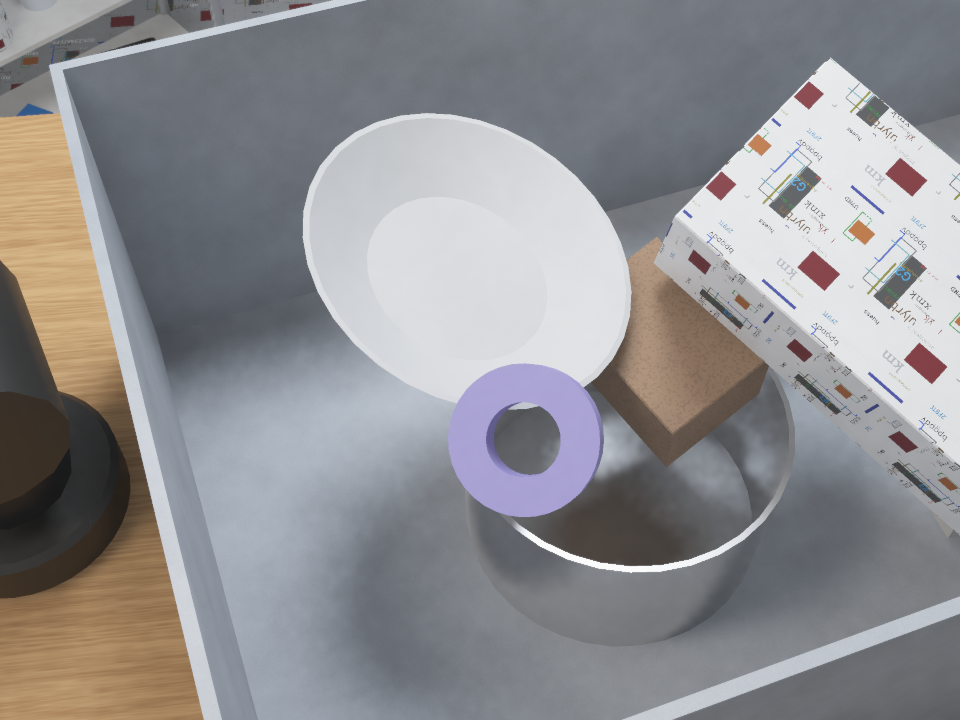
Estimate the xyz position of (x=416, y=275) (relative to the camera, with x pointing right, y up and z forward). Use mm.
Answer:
(-31, 41, 597)

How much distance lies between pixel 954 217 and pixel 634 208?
319 mm

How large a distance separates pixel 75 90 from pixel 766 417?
15.51 inches

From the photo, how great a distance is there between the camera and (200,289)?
0.760 metres

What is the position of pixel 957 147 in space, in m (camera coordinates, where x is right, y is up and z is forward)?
(0.338, 0.151, 0.876)

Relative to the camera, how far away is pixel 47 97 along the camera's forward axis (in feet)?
6.522

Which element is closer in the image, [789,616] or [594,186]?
[789,616]

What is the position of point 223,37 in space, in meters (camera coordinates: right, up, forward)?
(-0.129, 0.162, 0.620)

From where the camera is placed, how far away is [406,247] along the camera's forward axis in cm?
60.3

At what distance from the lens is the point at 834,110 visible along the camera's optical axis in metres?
0.554

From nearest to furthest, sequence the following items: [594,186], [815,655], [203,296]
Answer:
[815,655]
[203,296]
[594,186]

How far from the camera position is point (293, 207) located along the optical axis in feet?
2.402

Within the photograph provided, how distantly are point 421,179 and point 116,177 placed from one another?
17.3cm

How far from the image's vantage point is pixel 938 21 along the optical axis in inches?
31.70

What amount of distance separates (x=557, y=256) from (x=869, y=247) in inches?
6.22

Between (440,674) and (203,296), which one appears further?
(203,296)

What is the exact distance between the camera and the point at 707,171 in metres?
0.844

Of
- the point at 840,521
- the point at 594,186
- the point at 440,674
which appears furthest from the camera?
the point at 594,186

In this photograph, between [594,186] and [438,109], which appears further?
[594,186]

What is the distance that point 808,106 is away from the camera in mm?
555

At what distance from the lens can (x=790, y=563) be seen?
0.687 m

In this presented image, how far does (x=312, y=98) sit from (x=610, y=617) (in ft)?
1.043

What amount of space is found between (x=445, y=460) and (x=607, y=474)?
0.312ft
